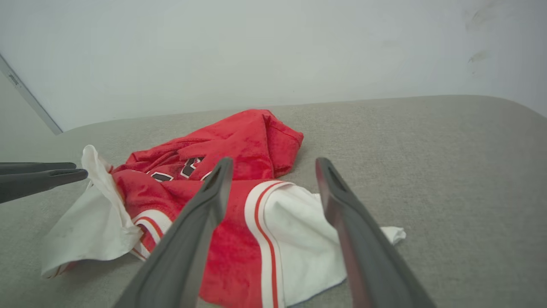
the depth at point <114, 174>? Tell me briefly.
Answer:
Approximately 0.229 m.
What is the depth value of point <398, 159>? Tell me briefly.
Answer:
Approximately 0.247 m.
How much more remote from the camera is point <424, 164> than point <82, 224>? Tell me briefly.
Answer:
0.045 m behind.
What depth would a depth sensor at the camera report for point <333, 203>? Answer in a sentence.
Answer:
I'd estimate 0.082 m.
